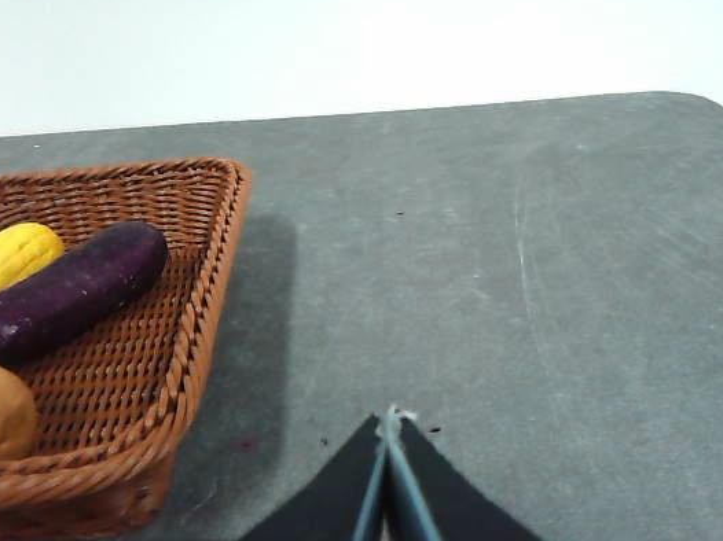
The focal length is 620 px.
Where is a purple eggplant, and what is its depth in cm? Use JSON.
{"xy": [30, 317], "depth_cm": 30.5}
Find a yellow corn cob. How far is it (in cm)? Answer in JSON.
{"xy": [18, 249], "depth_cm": 35.7}
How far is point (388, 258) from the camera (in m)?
0.440
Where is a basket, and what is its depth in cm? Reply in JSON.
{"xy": [118, 392], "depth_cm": 31.1}
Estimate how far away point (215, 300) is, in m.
0.291
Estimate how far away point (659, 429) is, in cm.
29.2
